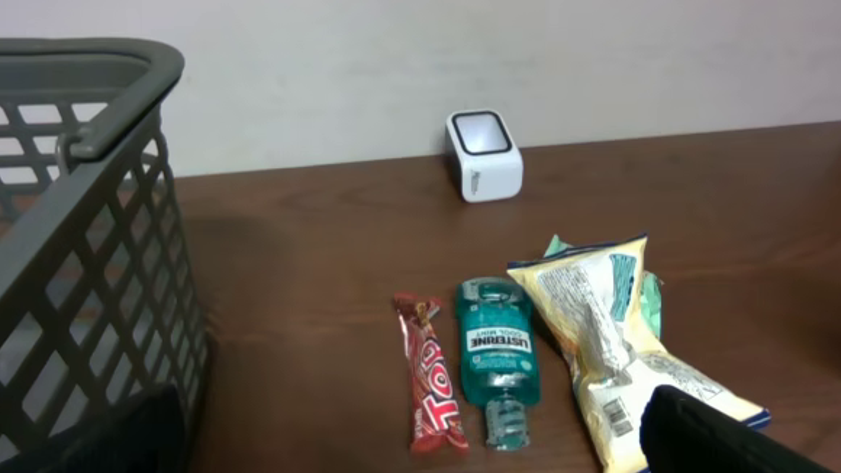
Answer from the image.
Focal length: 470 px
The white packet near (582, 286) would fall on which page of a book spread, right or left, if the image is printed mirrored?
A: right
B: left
B
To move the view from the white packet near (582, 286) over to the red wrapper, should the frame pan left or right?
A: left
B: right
A
